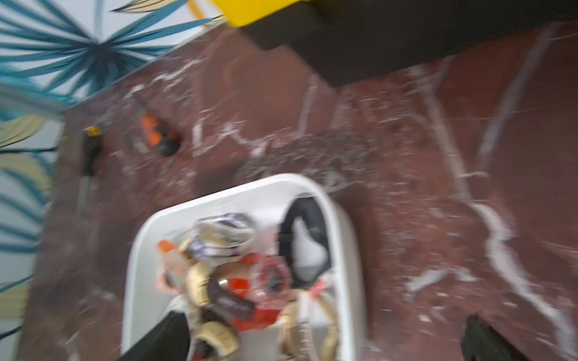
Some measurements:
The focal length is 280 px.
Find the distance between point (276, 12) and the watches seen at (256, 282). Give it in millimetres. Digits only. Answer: 192
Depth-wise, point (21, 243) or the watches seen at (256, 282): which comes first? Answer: watches seen at (256, 282)
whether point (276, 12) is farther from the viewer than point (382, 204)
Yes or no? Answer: No.
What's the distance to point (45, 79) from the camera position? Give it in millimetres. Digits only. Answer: 642
